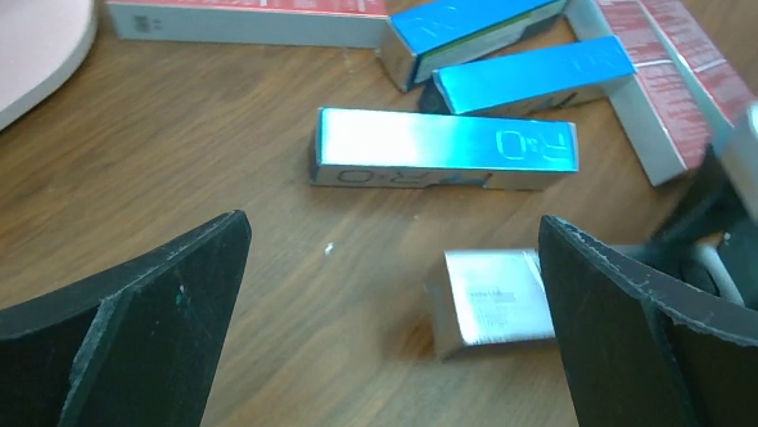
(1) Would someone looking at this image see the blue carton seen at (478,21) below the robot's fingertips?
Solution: No.
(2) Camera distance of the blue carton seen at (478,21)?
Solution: Looks like 40.6 centimetres.
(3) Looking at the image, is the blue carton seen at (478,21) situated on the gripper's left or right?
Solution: For the blue carton seen at (478,21), it's right.
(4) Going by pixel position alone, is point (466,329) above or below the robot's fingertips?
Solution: In the photo, point (466,329) is below the robot's fingertips.
